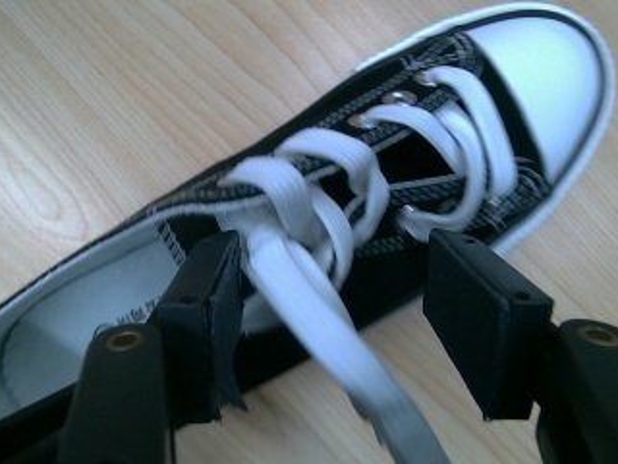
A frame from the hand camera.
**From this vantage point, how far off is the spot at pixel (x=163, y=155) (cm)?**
17.7 cm.

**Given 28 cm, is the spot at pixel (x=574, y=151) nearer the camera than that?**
Yes.

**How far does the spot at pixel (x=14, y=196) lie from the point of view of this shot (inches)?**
6.7 in.

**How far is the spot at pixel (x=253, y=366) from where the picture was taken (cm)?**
16.3 cm.

